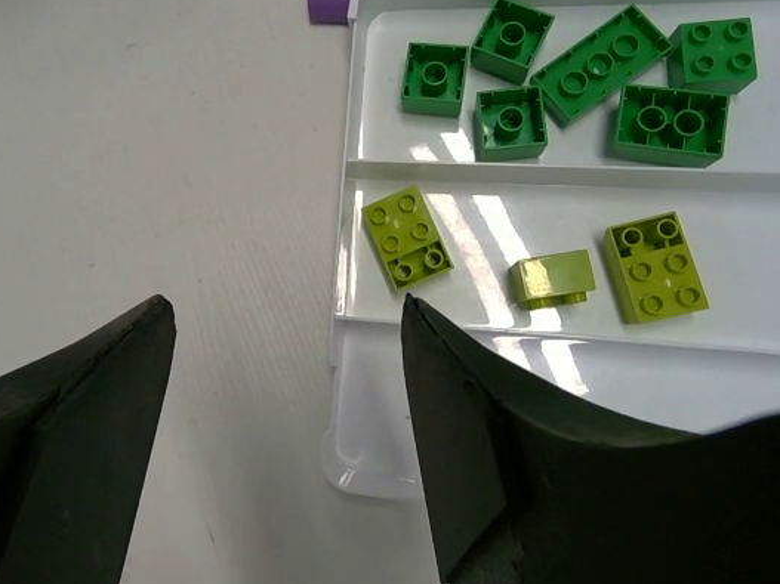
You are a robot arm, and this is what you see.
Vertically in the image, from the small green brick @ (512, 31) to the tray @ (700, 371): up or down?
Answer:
Down.
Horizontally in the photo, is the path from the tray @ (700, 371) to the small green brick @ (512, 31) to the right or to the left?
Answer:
Left.
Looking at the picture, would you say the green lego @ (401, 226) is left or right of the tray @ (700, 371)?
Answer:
Left.
